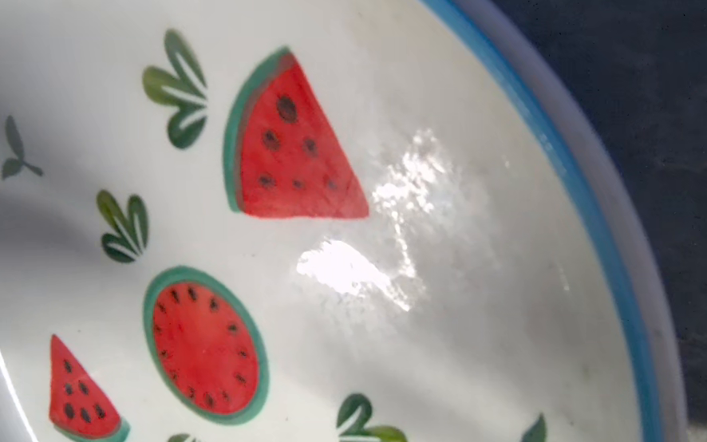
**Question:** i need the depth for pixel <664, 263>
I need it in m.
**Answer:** 0.107 meters

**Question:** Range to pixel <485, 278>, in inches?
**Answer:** 3.6 inches

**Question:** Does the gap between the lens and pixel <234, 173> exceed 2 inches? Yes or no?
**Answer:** yes

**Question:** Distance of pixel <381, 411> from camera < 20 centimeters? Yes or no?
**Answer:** yes

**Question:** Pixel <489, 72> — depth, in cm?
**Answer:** 7.9 centimeters

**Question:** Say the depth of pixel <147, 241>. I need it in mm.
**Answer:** 145 millimeters

